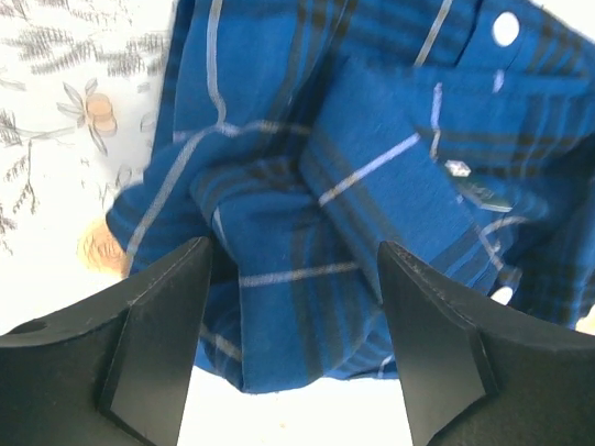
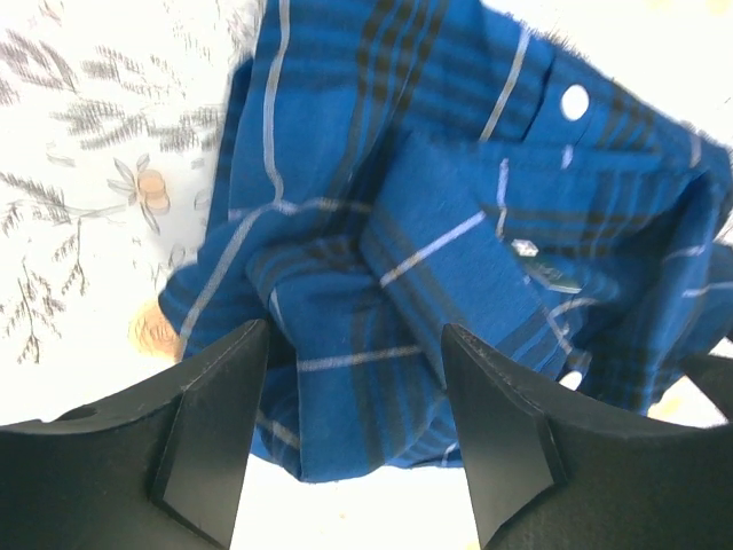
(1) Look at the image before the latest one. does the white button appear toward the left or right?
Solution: Right
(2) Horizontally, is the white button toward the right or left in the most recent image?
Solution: Right
